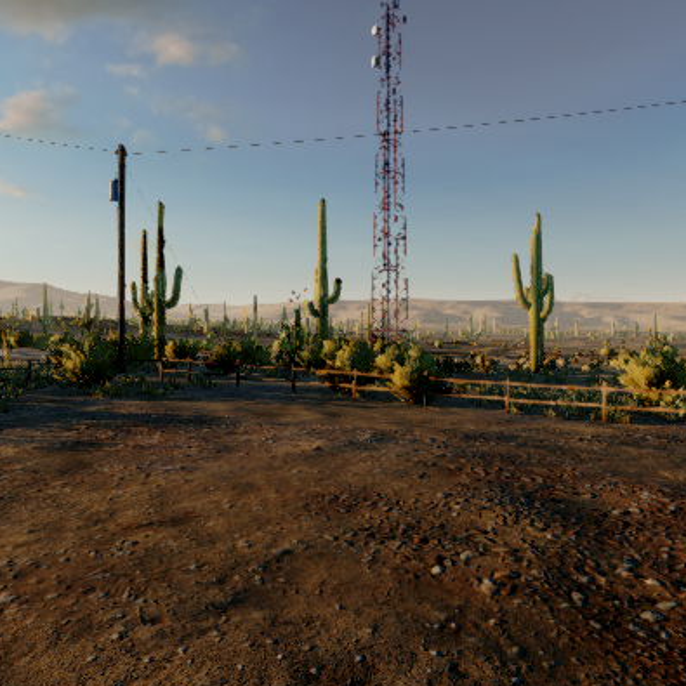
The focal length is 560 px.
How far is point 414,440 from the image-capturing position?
10.0 metres

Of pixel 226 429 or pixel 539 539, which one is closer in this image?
pixel 539 539

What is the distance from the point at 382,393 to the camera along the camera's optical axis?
793 inches

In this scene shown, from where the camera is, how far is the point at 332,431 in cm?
1100

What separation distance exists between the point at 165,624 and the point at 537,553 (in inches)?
114

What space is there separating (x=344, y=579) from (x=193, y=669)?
1424 mm

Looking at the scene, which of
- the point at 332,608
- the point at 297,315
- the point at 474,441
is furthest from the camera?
the point at 297,315

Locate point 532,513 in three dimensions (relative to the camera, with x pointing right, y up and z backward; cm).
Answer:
(191, -173, -554)

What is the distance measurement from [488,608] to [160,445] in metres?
6.98

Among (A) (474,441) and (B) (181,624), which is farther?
(A) (474,441)

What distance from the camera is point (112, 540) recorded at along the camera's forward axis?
5.06m

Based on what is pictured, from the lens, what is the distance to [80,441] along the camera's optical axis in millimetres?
10009

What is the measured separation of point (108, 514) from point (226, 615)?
8.90 feet

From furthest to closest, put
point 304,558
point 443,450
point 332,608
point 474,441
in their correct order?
point 474,441 > point 443,450 > point 304,558 > point 332,608

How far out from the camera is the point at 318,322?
30574 mm

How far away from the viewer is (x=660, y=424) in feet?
41.9

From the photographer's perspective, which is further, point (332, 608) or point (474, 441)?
point (474, 441)

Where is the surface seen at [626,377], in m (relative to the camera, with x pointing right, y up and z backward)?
(10.13, -1.32, -19.54)

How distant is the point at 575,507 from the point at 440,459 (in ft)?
8.16

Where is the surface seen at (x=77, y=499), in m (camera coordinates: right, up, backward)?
(-2.99, -1.79, -6.41)

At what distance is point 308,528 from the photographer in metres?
5.29

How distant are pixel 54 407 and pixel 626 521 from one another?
44.1 ft

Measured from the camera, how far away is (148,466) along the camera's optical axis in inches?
311
